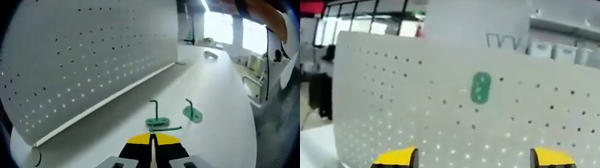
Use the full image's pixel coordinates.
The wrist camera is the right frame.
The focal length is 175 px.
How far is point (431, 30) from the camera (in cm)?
283.4
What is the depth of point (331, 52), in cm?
209.3
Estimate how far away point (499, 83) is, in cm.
23.7
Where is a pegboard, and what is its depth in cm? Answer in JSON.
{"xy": [537, 112], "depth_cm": 22.4}
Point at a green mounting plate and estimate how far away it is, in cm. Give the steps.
Location: (480, 87)
Endpoints: (478, 104), (483, 71)
Span in pixels = √((483 − 478)² + (104 − 71)²) = 33 px
Physical span ≈ 4.7 cm
Distance = focal length × physical span / span in pixels = 175 × 4.7 / 33 = 24.9 cm
